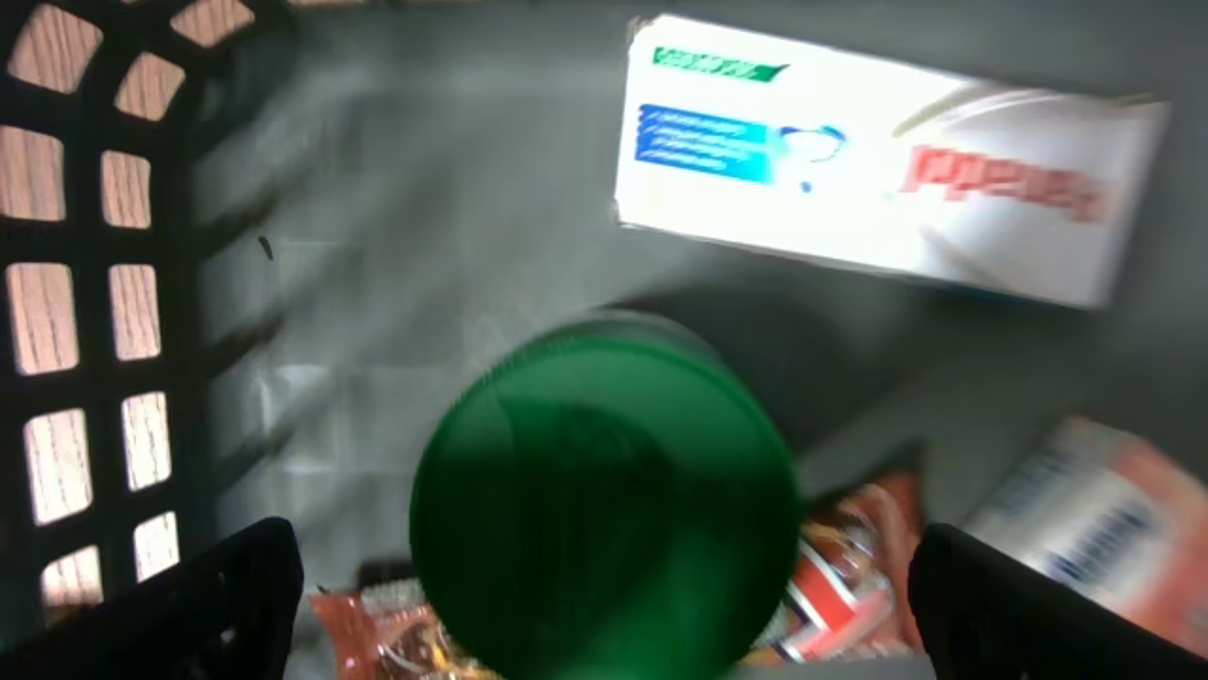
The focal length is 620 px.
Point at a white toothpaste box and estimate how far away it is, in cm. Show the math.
Location: (878, 161)
Edge pixels: (865, 270), (900, 64)
Size in pixels = √((900 - 865)² + (270 - 64)²) = 209 px
Real size ≈ 5.3 cm
Depth = focal length × real size / size in pixels = 620 × 5.3 / 209 = 15.7 cm
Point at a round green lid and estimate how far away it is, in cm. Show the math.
Location: (603, 495)
Edge pixels: (412, 494), (799, 494)
Size in pixels = 799 - 412 = 387 px
Real size ≈ 6.3 cm
Depth = focal length × real size / size in pixels = 620 × 6.3 / 387 = 10.1 cm
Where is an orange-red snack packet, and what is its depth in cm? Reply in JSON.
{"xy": [859, 548], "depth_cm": 16.3}
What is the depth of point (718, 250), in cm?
17.8
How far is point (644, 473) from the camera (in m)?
0.099
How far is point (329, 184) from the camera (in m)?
0.183
